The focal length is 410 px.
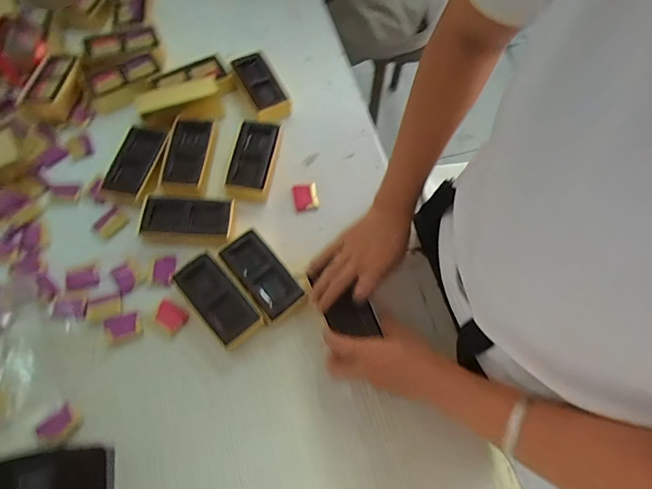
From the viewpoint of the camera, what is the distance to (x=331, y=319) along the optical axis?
18.15 inches

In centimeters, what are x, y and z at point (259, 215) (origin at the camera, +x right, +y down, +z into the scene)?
(-8.7, -3.8, 53.6)

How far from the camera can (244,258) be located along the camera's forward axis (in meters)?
0.499

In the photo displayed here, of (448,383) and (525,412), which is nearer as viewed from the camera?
(525,412)

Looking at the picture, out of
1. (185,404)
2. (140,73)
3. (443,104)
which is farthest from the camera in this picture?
(140,73)

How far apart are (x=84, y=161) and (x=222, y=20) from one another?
649mm

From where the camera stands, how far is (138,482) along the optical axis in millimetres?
429

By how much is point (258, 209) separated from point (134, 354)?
0.228 meters

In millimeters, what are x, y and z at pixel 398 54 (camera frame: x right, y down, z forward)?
(197, -517, 1112)

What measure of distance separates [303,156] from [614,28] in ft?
1.407

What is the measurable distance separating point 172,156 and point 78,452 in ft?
1.163

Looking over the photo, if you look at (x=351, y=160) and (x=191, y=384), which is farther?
(x=351, y=160)

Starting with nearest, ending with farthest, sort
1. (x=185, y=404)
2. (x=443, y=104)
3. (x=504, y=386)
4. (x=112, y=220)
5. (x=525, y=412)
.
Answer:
1. (x=525, y=412)
2. (x=504, y=386)
3. (x=443, y=104)
4. (x=185, y=404)
5. (x=112, y=220)

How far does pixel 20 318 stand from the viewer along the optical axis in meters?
0.499

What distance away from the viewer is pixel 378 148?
603mm

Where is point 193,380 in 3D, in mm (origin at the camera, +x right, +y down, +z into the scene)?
(-154, 157, 474)

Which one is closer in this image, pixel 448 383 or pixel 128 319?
pixel 448 383

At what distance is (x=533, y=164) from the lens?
267mm

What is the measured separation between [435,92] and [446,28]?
0.057 meters

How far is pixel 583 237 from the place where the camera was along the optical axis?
25.3cm

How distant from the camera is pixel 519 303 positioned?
29.6 cm

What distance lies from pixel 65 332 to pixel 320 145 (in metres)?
0.401

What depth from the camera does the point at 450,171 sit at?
1.850 ft
